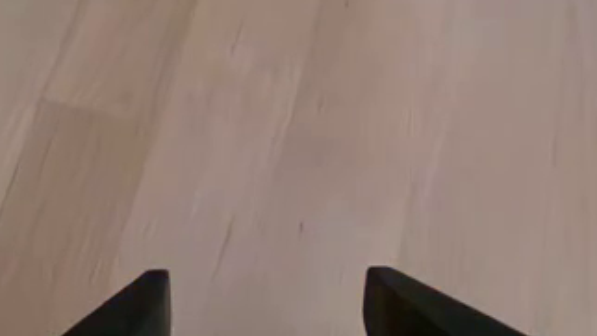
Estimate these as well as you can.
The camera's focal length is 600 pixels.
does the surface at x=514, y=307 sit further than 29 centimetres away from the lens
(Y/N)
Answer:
N
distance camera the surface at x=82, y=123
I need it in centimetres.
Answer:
22.0 centimetres
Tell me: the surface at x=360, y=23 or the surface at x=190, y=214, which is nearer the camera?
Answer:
the surface at x=190, y=214
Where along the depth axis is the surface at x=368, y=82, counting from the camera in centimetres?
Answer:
23.6 centimetres
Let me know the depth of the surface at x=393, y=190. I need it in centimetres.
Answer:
22.1 centimetres
